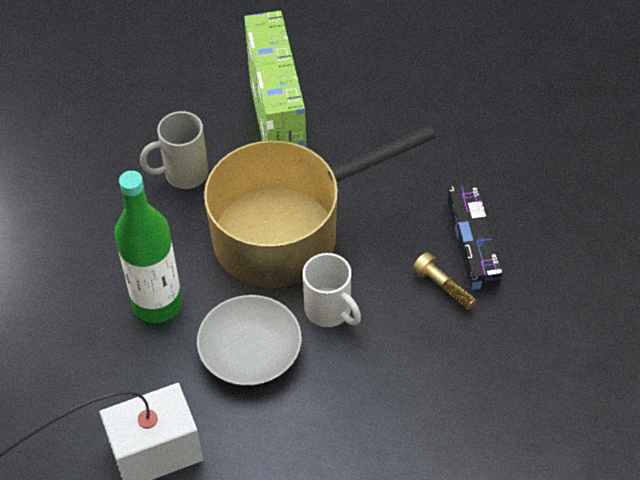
<question>Wider than 0.6 feet? I mean the bottle. Return a boolean.</question>
<answer>False</answer>
